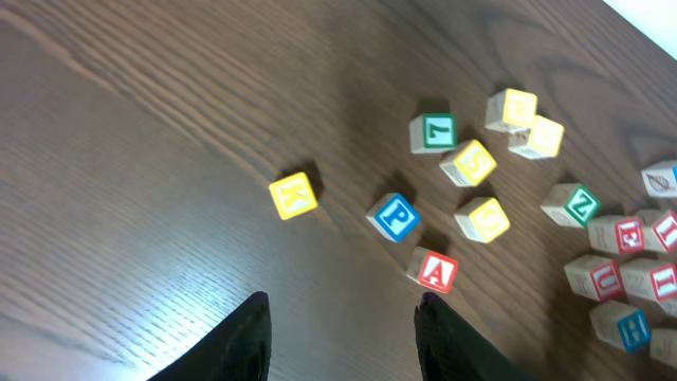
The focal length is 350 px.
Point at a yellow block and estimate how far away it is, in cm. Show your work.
Location: (292, 194)
Opposite edges: (275, 202), (311, 188)
Apparent span = sqrt((311 - 275)**2 + (202 - 188)**2) = 39 px
True span ~ 3.0 cm
Distance = focal length * true span / apparent span = 350 * 3.0 / 39 = 26.9 cm
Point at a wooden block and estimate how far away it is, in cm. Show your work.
Location: (480, 217)
Opposite edges: (463, 232), (500, 208)
Apparent span = sqrt((500 - 463)**2 + (232 - 208)**2) = 44 px
True span ~ 3.9 cm
Distance = focal length * true span / apparent span = 350 * 3.9 / 44 = 31.0 cm
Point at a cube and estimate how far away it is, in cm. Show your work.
Location: (394, 217)
Opposite edges: (379, 202), (409, 232)
Apparent span = sqrt((409 - 379)**2 + (232 - 202)**2) = 42 px
True span ~ 3.6 cm
Distance = focal length * true span / apparent span = 350 * 3.6 / 42 = 30.0 cm
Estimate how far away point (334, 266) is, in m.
0.306
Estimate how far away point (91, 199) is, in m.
0.276
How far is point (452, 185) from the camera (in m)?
0.325
